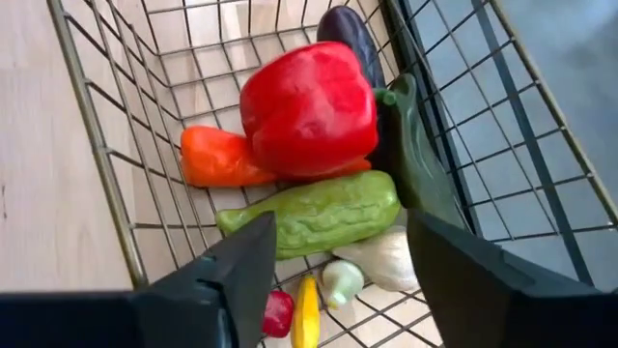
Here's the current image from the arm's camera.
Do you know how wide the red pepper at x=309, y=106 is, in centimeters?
8.2
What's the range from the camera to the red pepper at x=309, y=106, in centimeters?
17.4
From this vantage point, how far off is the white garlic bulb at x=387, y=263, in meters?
0.223
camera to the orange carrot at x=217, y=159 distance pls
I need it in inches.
8.2
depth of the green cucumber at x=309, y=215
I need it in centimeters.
20.6
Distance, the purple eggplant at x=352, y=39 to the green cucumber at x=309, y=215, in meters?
0.132
